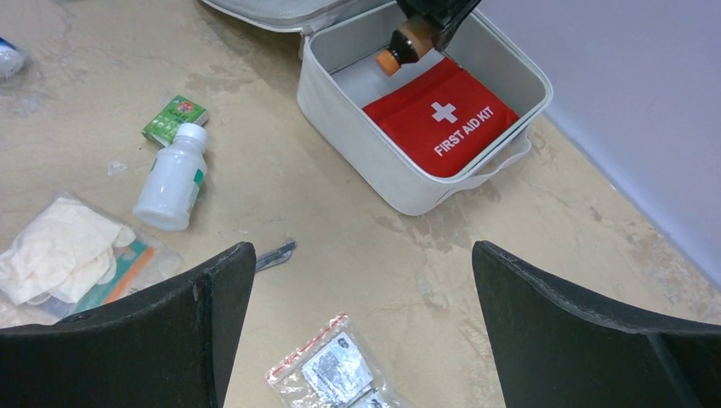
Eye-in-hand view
### how much further does the gripper need to advance to be level with the case near (x=357, y=153)
a: 216mm
b: 403mm
a: 216mm

### What's the sideways correction so the jaws line up with the case near (x=357, y=153), in millimetres?
left by 9mm

